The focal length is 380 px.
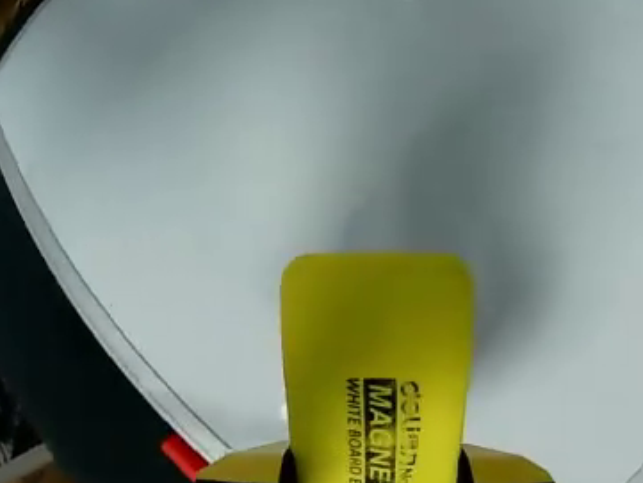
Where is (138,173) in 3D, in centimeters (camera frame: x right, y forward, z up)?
(-9.8, 18.1, 3.8)

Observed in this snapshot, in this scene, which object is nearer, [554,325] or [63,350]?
[554,325]

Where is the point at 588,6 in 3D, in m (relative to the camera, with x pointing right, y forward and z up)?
(0.146, 0.147, 0.147)

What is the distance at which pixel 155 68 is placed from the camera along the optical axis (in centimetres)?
18.6

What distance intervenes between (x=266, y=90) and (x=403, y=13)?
3.12 inches

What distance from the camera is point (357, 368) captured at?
83 millimetres

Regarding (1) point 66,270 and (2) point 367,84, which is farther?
(1) point 66,270

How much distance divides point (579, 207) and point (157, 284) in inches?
8.07

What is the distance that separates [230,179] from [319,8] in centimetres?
10.2

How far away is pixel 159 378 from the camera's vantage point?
0.171 metres

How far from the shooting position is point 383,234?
0.516ft

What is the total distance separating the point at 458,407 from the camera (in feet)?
0.259

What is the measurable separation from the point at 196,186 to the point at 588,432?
8.99 inches

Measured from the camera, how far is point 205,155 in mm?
174

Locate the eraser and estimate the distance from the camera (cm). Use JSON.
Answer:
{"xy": [376, 403], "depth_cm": 8.1}

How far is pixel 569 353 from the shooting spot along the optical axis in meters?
0.138

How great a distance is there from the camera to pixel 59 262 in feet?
0.617

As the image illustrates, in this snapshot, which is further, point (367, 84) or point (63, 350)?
point (63, 350)
